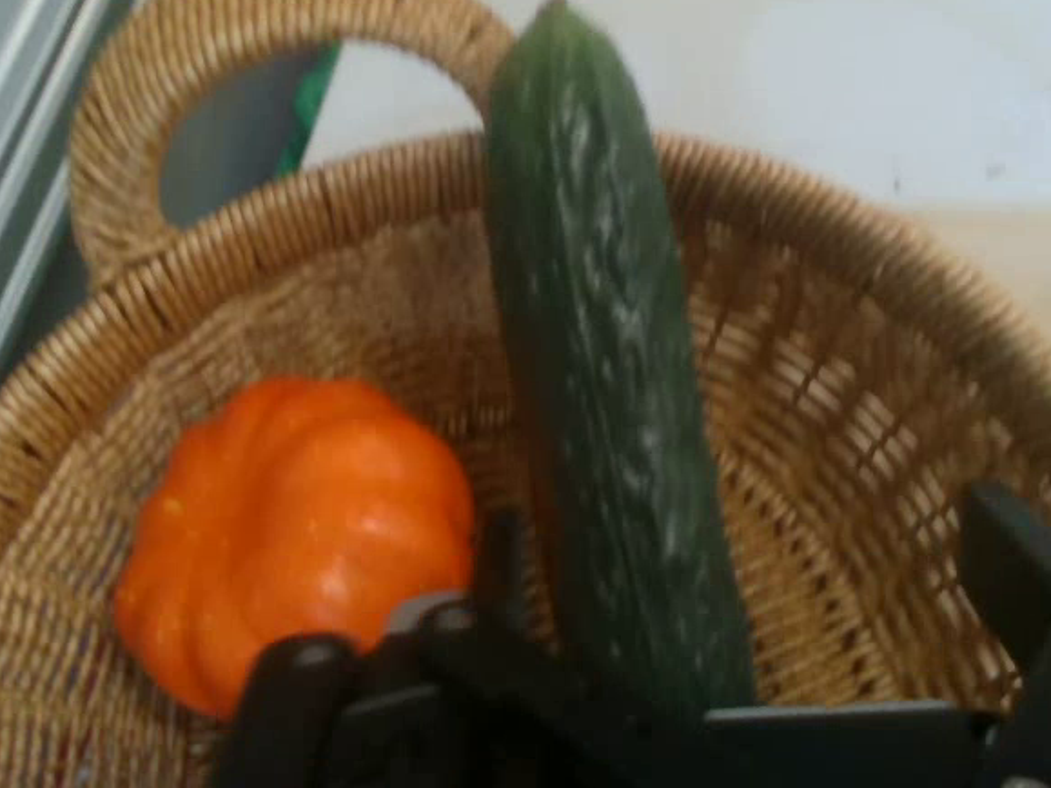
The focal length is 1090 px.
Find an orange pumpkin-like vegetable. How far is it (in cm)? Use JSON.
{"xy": [293, 534], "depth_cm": 20.8}
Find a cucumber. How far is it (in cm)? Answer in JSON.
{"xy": [616, 442], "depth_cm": 15.1}
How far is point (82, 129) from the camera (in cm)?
21.5
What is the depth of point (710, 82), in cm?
34.2
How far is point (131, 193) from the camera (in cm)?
21.9
